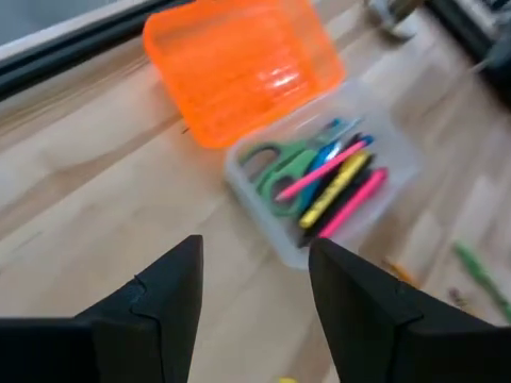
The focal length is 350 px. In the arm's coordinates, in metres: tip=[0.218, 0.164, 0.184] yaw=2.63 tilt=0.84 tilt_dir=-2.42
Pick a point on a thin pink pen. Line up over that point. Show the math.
Thin pink pen: pixel (307, 180)
Spot straight below the gripper: (161, 314)
Offset right in the image ≈ 0.126 m
Offset up in the image ≈ 0.125 m
Image right, in the arm's axes = (cos(yaw), sin(yaw)) = (cos(2.63), sin(2.63)) = (-0.872, 0.490)
Image up, in the arm's axes = (-sin(yaw), cos(yaw)) = (-0.490, -0.872)
Move = offset right · image right + offset up · image up = 0.126 · (-0.872, 0.490) + 0.125 · (-0.490, -0.872) = (-0.171, -0.047) m
New position = tip + move = (0.218, 0.164) + (-0.171, -0.047) = (0.047, 0.117) m
Length of the move = √((-0.171)² + (-0.047)²) = 0.177 m
Lined up before moving (within 0.02 m)? 0.177 ≥ 0.02, so no
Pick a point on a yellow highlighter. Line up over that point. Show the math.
Yellow highlighter: pixel (353, 164)
Spot straight below the gripper: (161, 314)
Offset right in the image ≈ 0.194 m
Offset up in the image ≈ 0.161 m
Image right, in the arm's axes = (cos(yaw), sin(yaw)) = (cos(2.63), sin(2.63)) = (-0.872, 0.490)
Image up, in the arm's axes = (-sin(yaw), cos(yaw)) = (-0.490, -0.872)
Move = offset right · image right + offset up · image up = 0.194 · (-0.872, 0.490) + 0.161 · (-0.490, -0.872) = (-0.248, -0.045) m
New position = tip + move = (0.218, 0.164) + (-0.248, -0.045) = (-0.030, 0.119) m
Length of the move = √((-0.248)² + (-0.045)²) = 0.252 m
Lined up before moving (within 0.02 m)? 0.252 ≥ 0.02, so no
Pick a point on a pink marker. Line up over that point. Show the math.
Pink marker: pixel (380, 175)
Spot straight below the gripper: (161, 314)
Offset right in the image ≈ 0.237 m
Offset up in the image ≈ 0.160 m
Image right, in the arm's axes = (cos(yaw), sin(yaw)) = (cos(2.63), sin(2.63)) = (-0.872, 0.490)
Image up, in the arm's axes = (-sin(yaw), cos(yaw)) = (-0.490, -0.872)
Move = offset right · image right + offset up · image up = 0.237 · (-0.872, 0.490) + 0.160 · (-0.490, -0.872) = (-0.285, -0.023) m
New position = tip + move = (0.218, 0.164) + (-0.285, -0.023) = (-0.067, 0.141) m
Length of the move = √((-0.285)² + (-0.023)²) = 0.286 m
Lined up before moving (within 0.02 m)? 0.286 ≥ 0.02, so no
